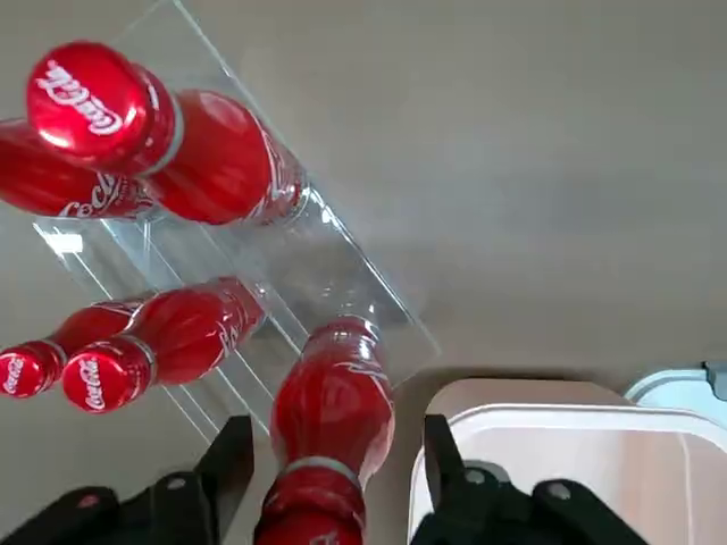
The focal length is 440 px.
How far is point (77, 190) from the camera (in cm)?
23.5
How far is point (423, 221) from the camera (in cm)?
42.5
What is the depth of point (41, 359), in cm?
23.8
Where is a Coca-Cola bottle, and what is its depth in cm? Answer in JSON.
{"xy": [332, 426], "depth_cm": 15.0}
